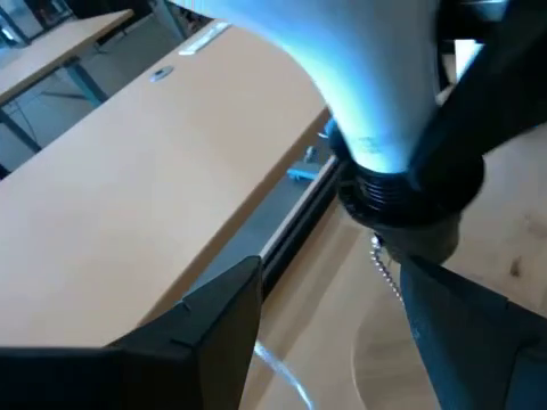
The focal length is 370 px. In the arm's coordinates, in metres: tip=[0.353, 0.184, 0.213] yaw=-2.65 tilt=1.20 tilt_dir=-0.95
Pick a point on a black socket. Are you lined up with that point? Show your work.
Black socket: pixel (410, 199)
Where the gripper would land if lowered vertically: below the picture
Offset right in the picture: about 0.026 m
Offset up in the picture: about 0.030 m
Picture right, in the arm's axes = (cos(yaw), sin(yaw)) = (cos(-2.65), sin(-2.65)) = (-0.882, -0.472)
Picture up, in the arm's axes = (-sin(yaw), cos(yaw)) = (0.472, -0.882)
Move = offset right * picture right + offset up * picture up = 0.026 * (-0.882, -0.472) + 0.030 * (0.472, -0.882) = (-0.009, -0.039) m
New position = tip + move = (0.353, 0.184) + (-0.009, -0.039) = (0.344, 0.145) m
Length of the move = sqrt((-0.009)^2 + (-0.039)^2) = 0.040 m
Lined up (within 0.02 m)? 0.040 >= 0.02, so no
